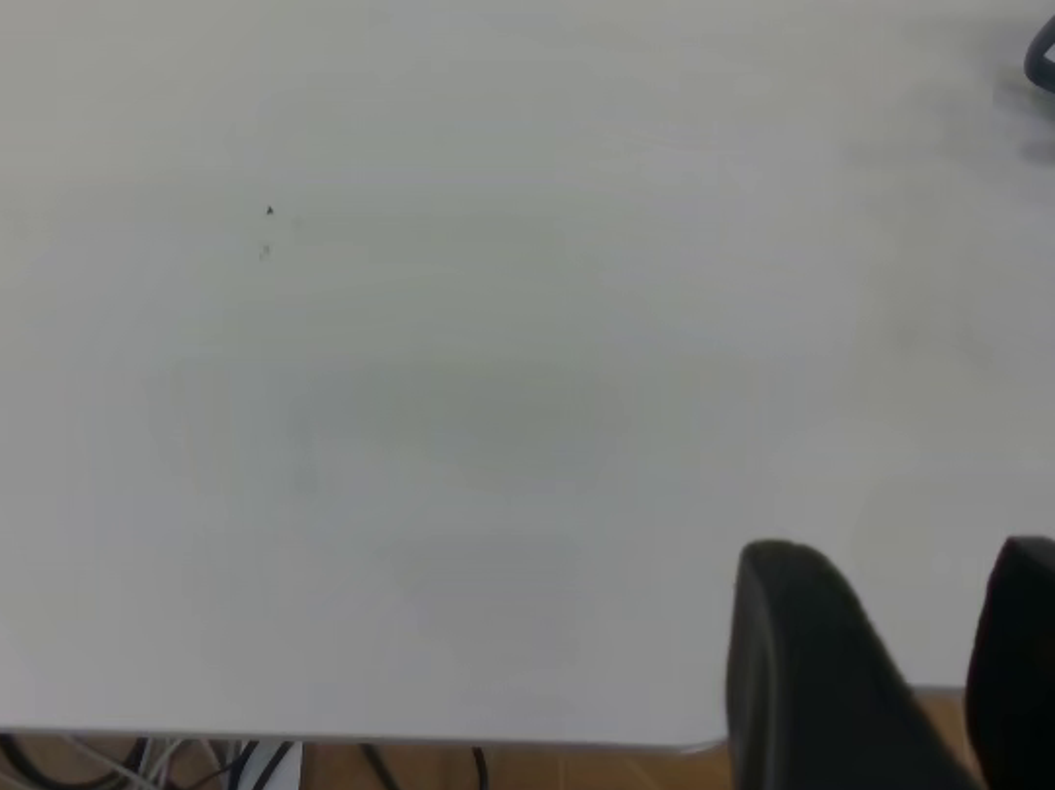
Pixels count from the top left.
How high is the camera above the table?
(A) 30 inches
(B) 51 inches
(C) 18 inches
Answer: C
